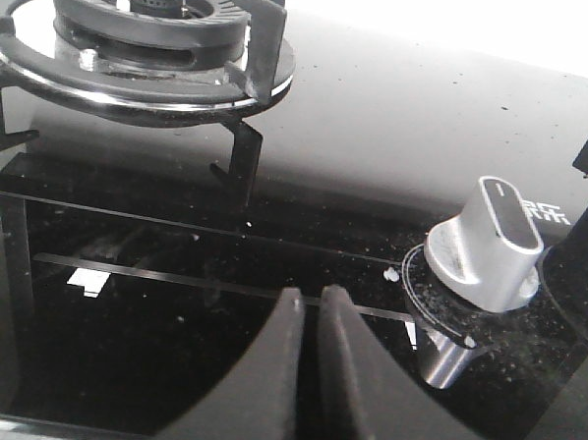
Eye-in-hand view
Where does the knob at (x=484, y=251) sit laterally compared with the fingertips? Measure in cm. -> 5.9 centimeters right to line up with the knob at (x=484, y=251).
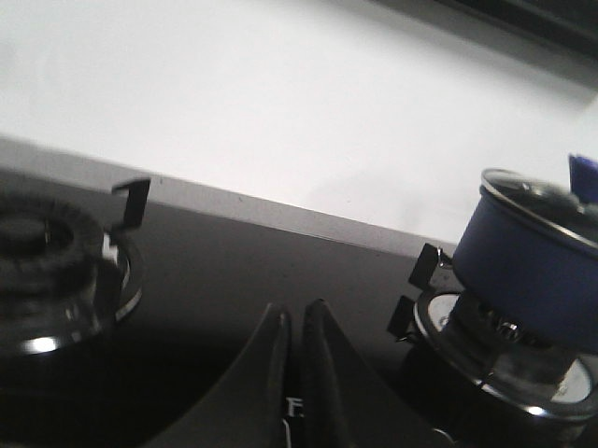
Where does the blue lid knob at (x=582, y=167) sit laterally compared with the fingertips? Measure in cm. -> 23.2 centimeters right to line up with the blue lid knob at (x=582, y=167).
